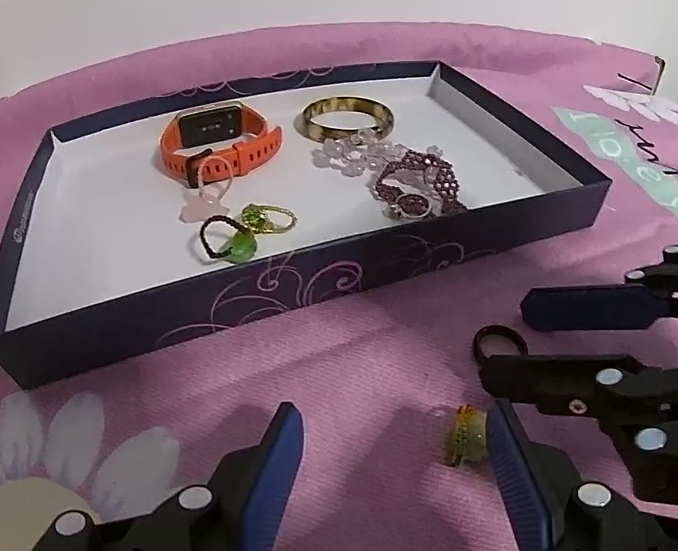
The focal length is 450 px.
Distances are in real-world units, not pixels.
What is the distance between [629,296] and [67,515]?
0.594 feet

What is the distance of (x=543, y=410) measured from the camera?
0.123m

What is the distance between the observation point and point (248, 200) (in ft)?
0.745

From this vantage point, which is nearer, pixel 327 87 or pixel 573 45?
pixel 327 87

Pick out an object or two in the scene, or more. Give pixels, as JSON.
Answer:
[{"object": "green-yellow ring", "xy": [463, 442]}]

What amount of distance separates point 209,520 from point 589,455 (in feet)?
0.417

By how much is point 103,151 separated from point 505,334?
0.884ft

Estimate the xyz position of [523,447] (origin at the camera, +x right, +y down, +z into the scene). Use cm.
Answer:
(4.0, 3.8, 8.8)

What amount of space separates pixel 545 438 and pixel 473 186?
0.505ft

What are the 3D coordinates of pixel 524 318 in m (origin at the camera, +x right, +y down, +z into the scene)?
(0.076, 0.017, 0.172)

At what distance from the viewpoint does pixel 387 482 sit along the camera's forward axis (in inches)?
4.99

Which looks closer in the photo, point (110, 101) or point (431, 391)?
point (431, 391)

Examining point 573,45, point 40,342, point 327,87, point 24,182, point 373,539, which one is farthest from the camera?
point 573,45

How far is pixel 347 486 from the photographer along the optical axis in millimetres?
126

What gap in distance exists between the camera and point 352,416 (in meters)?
0.144

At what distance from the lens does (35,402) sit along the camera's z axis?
14.0cm

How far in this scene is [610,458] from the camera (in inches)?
5.00

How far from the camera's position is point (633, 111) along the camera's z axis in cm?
37.4
